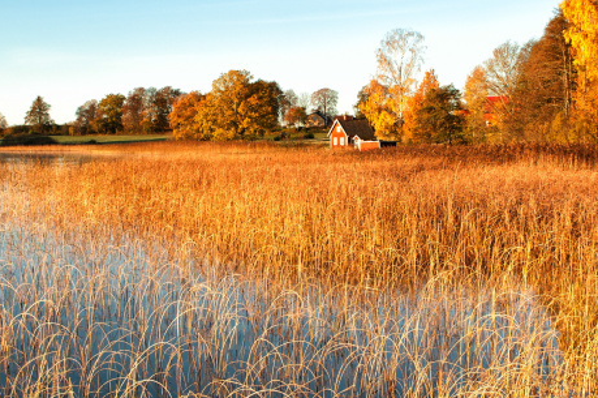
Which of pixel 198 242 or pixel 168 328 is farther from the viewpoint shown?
pixel 198 242

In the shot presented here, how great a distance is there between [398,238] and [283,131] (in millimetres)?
65976

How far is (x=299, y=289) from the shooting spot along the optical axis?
23.1ft

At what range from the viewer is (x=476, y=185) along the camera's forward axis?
12193 mm

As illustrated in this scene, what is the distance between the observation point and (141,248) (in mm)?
9792

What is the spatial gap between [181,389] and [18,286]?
2.90m

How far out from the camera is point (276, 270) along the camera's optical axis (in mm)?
8136

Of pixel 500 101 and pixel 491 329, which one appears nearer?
pixel 491 329

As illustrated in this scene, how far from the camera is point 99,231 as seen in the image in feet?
35.9

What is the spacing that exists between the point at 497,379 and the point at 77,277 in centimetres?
513

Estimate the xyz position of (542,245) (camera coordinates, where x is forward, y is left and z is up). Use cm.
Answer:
(766, -271, -53)

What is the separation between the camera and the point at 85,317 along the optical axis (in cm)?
654

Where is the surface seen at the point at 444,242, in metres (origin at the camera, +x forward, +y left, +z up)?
(8.81, -1.86, -0.56)

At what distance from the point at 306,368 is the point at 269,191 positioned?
292 inches

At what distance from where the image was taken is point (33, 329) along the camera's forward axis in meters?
6.10

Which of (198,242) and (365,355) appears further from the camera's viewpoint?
(198,242)

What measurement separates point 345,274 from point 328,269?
283 mm

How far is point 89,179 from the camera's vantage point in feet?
59.7

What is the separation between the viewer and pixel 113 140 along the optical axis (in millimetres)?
78029

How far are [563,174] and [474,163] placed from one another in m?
3.89

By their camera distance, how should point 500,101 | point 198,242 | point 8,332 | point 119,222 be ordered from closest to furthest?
1. point 8,332
2. point 198,242
3. point 119,222
4. point 500,101

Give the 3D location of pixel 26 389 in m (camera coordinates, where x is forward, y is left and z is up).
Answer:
(4.17, 1.64, -1.15)

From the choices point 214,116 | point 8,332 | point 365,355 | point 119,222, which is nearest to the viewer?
point 365,355
